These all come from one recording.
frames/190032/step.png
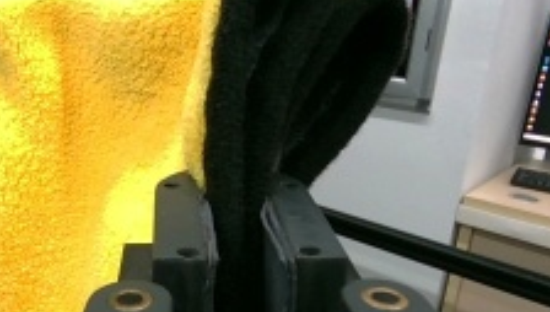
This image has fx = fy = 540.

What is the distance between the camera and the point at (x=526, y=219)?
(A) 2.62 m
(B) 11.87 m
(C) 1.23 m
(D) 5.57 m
C
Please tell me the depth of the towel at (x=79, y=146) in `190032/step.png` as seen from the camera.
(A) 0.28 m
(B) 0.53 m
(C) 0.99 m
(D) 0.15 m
D
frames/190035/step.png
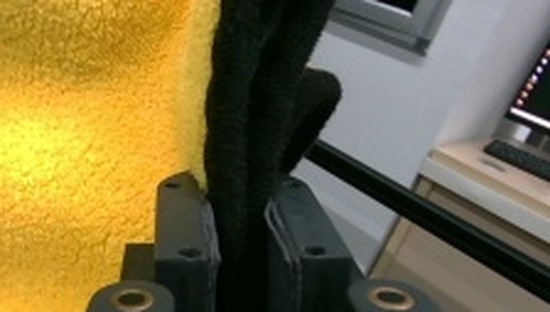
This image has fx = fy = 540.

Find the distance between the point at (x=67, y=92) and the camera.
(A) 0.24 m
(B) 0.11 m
B
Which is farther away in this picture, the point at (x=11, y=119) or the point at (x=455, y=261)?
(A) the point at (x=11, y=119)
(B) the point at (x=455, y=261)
B
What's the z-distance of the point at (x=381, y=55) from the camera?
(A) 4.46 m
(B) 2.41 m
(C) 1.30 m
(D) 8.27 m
C
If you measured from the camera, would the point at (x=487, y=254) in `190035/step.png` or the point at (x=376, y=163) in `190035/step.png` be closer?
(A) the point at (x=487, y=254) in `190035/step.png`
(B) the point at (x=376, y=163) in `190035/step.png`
A
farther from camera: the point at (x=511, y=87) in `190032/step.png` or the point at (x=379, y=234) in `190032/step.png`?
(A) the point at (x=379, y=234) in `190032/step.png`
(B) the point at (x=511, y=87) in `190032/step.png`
B
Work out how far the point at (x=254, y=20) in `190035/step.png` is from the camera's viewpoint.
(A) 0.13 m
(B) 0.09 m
B
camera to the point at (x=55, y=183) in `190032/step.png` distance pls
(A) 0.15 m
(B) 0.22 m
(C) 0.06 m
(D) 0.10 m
A
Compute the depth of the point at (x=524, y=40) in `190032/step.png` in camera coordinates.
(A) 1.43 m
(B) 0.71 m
A
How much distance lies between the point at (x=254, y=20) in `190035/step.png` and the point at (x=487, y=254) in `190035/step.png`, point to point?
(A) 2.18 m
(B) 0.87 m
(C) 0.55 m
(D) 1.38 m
B
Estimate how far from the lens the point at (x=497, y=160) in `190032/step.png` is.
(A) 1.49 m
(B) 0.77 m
A
